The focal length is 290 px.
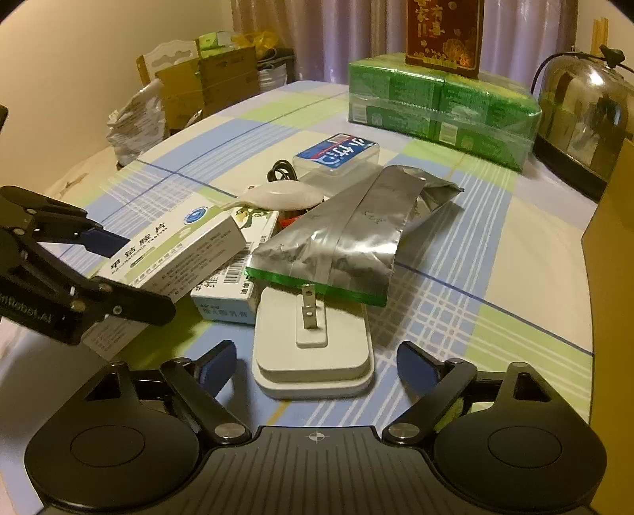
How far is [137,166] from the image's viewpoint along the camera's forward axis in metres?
0.367

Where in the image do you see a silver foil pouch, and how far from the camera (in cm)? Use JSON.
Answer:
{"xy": [340, 234], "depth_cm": 15.5}

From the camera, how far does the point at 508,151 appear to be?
29.9 cm

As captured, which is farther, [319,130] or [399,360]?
[319,130]

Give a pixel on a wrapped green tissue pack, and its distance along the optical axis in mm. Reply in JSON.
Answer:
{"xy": [440, 106], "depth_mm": 313}

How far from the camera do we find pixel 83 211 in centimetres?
17.3

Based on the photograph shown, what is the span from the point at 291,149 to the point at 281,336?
0.910 feet

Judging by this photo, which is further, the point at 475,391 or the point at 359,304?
the point at 359,304

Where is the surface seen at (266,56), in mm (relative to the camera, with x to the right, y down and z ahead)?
(-237, -1076, 1170)

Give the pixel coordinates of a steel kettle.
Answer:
(586, 115)

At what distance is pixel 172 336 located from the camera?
0.587 ft

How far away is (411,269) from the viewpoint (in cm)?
21.0

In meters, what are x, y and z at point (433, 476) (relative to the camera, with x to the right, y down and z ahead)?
(0.021, 0.035, 0.040)

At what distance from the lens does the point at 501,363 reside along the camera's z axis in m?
0.154

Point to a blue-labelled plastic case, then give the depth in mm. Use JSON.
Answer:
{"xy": [337, 157], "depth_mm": 267}

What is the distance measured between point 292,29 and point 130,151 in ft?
3.472

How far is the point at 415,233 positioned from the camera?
23.5 cm

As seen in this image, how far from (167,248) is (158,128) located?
107.4cm

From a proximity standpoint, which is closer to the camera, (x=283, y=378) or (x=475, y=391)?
(x=475, y=391)

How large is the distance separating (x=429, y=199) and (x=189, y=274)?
0.180 metres

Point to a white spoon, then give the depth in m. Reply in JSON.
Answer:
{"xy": [277, 195], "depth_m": 0.220}

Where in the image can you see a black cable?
[281,168]

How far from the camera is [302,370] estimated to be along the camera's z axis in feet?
0.443
